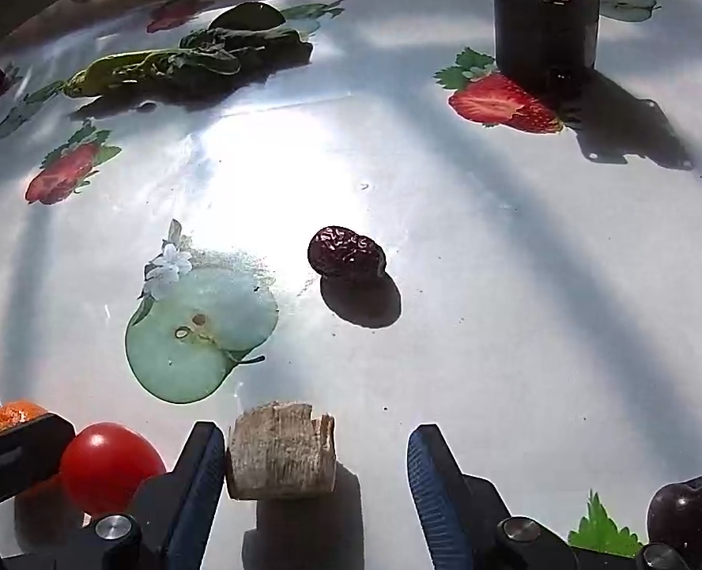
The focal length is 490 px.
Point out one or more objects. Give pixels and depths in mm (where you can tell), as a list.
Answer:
- dried red date (346, 253): 158 mm
- dark cherry (694, 514): 84 mm
- pale beige chunk (283, 452): 109 mm
- tomato (111, 468): 116 mm
- black pot (544, 20): 198 mm
- orange (13, 419)

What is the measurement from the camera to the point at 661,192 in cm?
17.2

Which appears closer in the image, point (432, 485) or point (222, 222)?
point (432, 485)

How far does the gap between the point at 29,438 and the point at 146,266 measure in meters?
0.094

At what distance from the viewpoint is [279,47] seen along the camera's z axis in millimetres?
297

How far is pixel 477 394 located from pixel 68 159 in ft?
0.944

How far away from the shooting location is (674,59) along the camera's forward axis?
0.230 m

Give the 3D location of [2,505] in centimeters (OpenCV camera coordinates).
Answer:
(-12.9, 8.2, 13.2)

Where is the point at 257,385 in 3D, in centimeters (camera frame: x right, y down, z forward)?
(-3.0, 3.2, 15.1)

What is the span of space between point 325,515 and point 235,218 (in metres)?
0.129

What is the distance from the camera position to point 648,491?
4.24 inches

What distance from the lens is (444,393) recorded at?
0.138 metres

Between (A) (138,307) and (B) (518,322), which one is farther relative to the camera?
(A) (138,307)

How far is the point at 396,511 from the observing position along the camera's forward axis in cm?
11.9

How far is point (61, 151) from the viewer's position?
28.6 centimetres

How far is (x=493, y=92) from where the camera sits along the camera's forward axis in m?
0.232

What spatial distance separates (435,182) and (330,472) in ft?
0.417

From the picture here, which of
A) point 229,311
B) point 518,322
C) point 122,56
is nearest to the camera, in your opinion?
point 518,322
